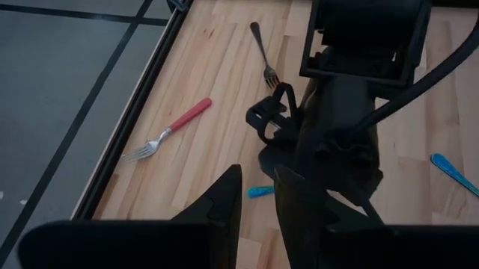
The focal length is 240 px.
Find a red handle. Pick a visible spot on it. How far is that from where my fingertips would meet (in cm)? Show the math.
Where the fingertips would meet: pixel (263, 178), depth ≈ 11.0 cm
Red handle: pixel (203, 104), depth ≈ 47.4 cm
Ahead = object depth − fingertip depth = 47.4 − 11.0 = 36.4 cm
Right of the fingertips ≈ -8.3 cm
Down from the fingertips ≈ -8.1 cm
Total distance = √(ahead² + right² + down²) = √(36.4² + (-8.3)² + (-8.1)²) = 38.2 cm
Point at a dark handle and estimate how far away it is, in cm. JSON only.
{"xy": [255, 26], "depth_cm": 54.7}
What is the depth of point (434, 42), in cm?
47.1
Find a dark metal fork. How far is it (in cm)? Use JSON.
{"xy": [270, 75], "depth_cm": 48.4}
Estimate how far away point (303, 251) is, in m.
0.074
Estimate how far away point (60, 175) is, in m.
1.423
